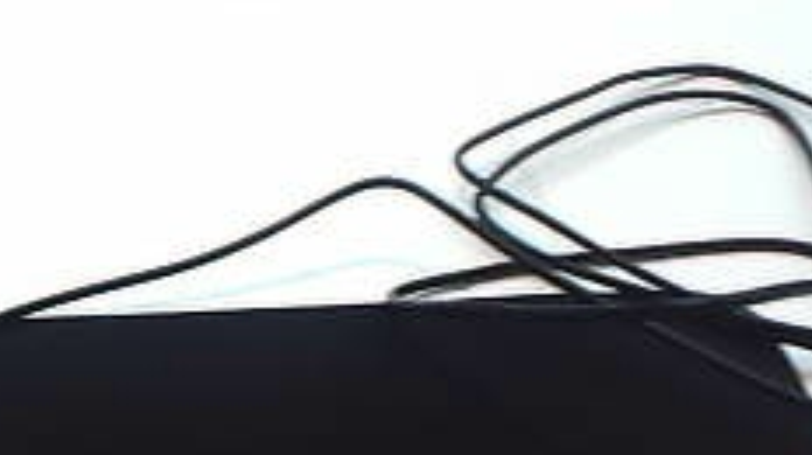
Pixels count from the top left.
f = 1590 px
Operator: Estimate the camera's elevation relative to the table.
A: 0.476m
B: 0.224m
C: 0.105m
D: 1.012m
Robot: B
